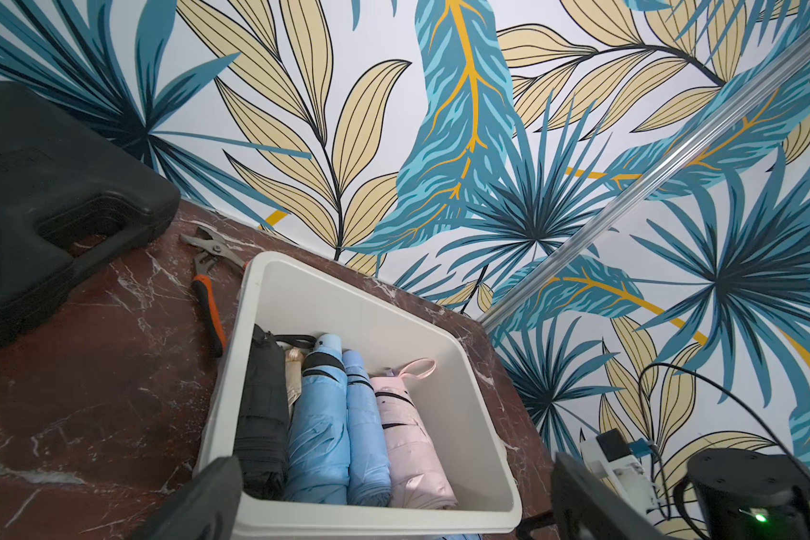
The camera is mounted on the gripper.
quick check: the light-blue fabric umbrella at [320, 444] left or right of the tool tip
I'm going with left.
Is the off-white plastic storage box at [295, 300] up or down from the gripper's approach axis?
It's down in the gripper's frame.
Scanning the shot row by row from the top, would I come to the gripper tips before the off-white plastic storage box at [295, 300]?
No.
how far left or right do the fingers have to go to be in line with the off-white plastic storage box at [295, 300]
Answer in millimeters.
103 millimeters to the left, approximately.
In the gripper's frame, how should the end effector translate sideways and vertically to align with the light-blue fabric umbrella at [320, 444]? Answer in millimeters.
You'd move 61 millimeters to the left and 151 millimeters down.
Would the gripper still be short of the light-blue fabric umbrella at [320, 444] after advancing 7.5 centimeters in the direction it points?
Yes.
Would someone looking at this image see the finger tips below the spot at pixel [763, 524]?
No.
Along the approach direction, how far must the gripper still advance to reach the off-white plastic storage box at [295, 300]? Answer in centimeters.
Estimated 23.7 centimeters.
